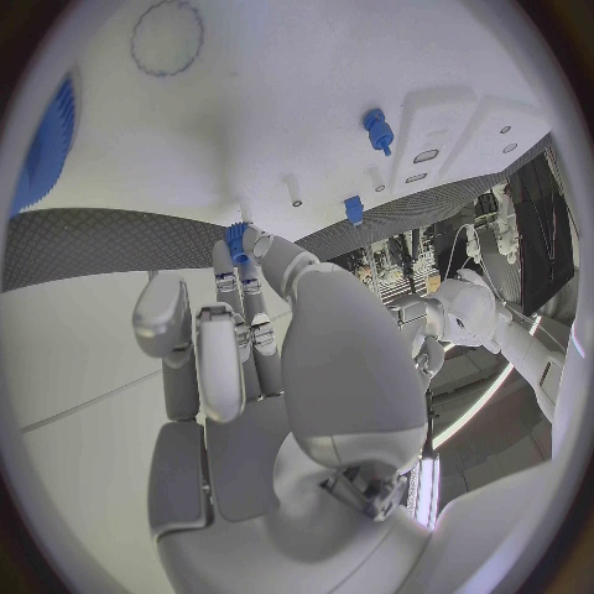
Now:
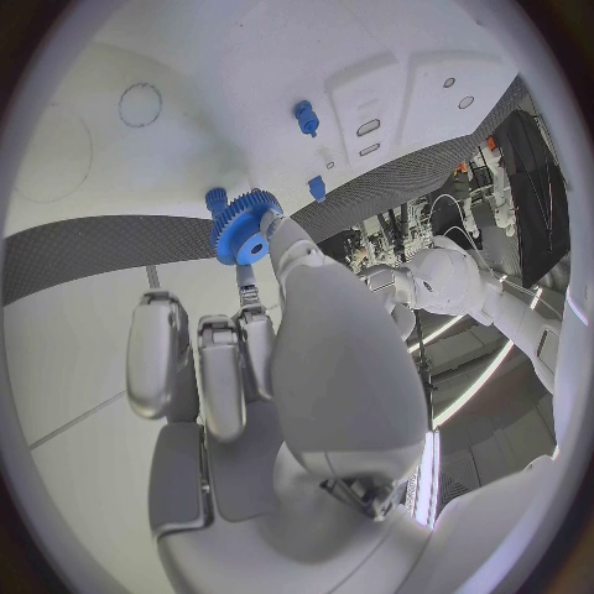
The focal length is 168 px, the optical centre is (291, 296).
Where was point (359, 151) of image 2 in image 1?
[407, 178]
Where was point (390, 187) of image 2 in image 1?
[413, 213]
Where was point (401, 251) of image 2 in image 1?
[410, 275]
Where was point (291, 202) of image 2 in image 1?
[317, 219]
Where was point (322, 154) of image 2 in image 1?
[371, 173]
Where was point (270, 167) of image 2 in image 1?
[313, 178]
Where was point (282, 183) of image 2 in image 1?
[319, 198]
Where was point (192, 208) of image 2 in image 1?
[208, 212]
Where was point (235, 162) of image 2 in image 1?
[278, 164]
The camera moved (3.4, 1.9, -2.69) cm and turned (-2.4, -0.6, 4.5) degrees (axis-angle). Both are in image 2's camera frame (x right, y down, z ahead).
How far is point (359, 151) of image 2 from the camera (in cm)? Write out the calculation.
In image 1: (407, 178)
Lens distortion: too large to triangulate
Depth by eye ≈ 15.2 cm
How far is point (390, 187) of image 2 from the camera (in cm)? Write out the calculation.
In image 1: (413, 213)
Lens distortion: too large to triangulate
Depth by eye ≈ 31.5 cm
